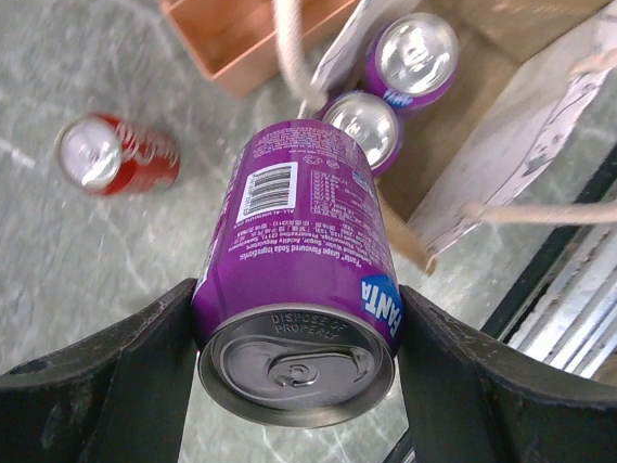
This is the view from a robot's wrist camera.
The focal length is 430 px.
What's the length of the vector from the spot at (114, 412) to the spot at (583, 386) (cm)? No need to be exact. approx. 8 centimeters
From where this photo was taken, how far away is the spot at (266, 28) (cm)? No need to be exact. approx. 41 centimeters
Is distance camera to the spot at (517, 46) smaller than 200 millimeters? no
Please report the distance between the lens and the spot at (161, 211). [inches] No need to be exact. approx. 17 inches
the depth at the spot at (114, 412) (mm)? approx. 77 millimeters
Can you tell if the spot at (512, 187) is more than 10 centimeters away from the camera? yes
